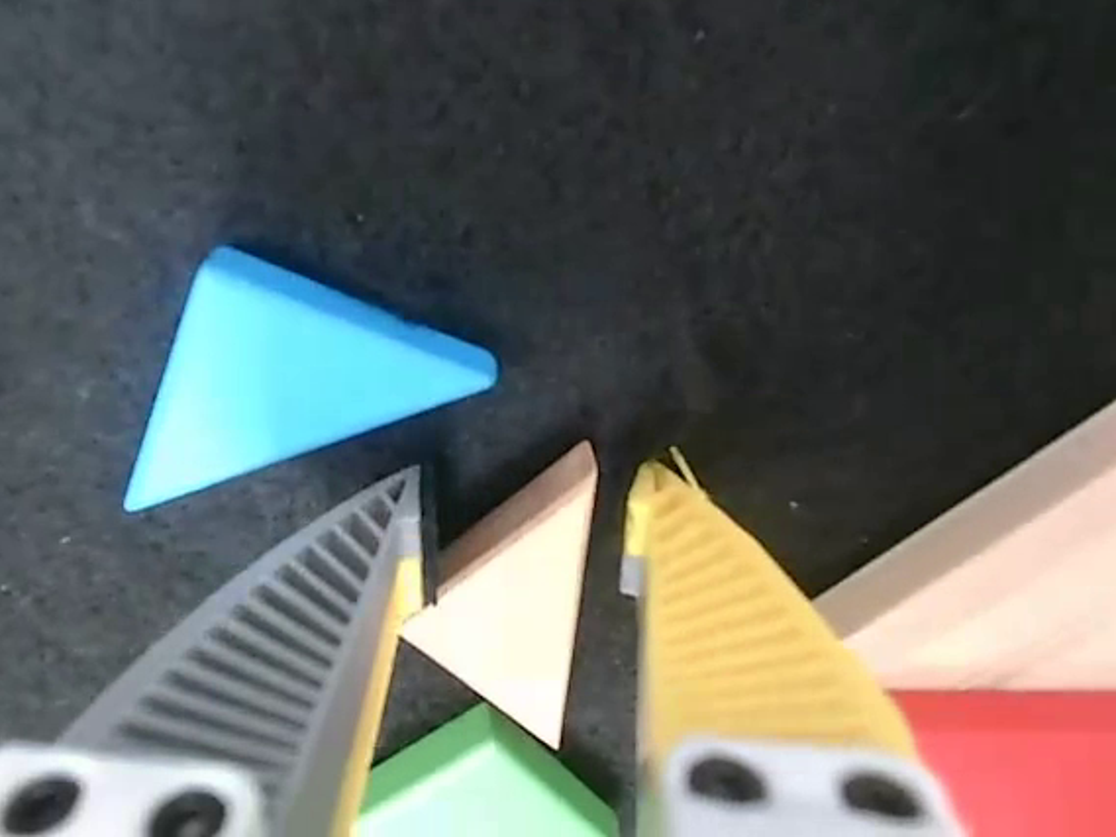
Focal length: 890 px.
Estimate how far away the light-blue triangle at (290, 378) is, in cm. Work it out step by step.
Physical size ≈ 2.6 cm
Opposite edges: (248, 255), (315, 448)
Apparent size = sqrt((315 - 248)^2 + (448 - 255)^2) = 204 px
Depth = focal length * physical size / apparent size = 890 * 2.6 / 204 = 11.3 cm
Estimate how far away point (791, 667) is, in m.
0.088
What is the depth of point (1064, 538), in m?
0.116
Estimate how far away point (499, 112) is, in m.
0.098
